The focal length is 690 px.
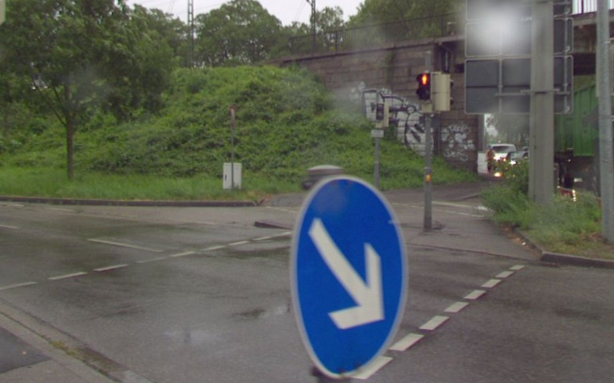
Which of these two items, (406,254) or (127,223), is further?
(127,223)

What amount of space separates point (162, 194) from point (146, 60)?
6988 mm

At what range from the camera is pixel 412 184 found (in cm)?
2619

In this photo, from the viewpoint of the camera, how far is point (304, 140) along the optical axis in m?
29.8

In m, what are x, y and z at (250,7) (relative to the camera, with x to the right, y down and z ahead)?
(-6.52, -20.73, 78.44)

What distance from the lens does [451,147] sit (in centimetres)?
3062

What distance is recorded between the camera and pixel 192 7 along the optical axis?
1660 inches

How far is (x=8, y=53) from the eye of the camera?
27822mm

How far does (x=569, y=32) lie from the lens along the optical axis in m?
13.6

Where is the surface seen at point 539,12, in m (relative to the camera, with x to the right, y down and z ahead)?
(4.64, -3.48, 13.31)

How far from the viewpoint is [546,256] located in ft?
32.1

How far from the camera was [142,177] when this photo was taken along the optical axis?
2868 centimetres

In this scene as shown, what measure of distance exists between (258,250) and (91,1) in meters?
17.5

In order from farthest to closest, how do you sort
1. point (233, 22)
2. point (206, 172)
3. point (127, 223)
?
point (233, 22)
point (206, 172)
point (127, 223)

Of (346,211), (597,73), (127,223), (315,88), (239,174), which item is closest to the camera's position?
(597,73)

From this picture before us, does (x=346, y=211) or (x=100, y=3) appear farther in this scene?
(x=100, y=3)

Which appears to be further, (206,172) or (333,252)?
(206,172)

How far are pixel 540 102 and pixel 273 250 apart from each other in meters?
6.21

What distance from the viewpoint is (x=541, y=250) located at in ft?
34.2

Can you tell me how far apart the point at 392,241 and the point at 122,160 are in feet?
68.2

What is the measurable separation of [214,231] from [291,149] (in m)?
15.3

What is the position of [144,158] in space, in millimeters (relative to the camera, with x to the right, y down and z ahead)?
(-7237, -1440, 30922)

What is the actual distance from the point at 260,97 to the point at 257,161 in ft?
19.3
